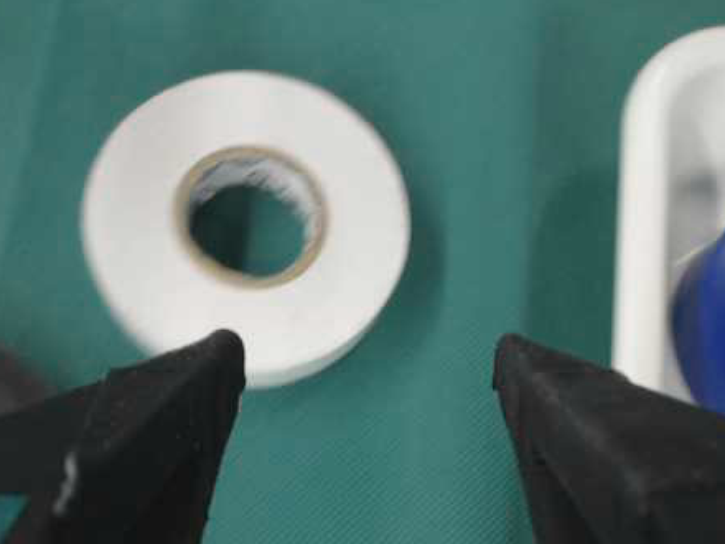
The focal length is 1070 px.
extra depth of the case located at [650, 210] over the spot at pixel [205, 505]: 11.1 cm.
distance from the white tape located at [353, 241] to the case located at [650, 210]: 6.9 cm.
which nearer the spot at pixel [628, 528] vs the spot at pixel [661, 9]: The spot at pixel [628, 528].
the spot at pixel [130, 276] distance from lens: 24.5 cm.
Euclidean distance the spot at pixel [628, 528] to the spot at pixel [205, 505]: 5.6 cm.
the white tape located at [353, 241] depth from viewpoint: 25.6 cm.
lens-to-spot at pixel [215, 307] distance: 24.6 cm.
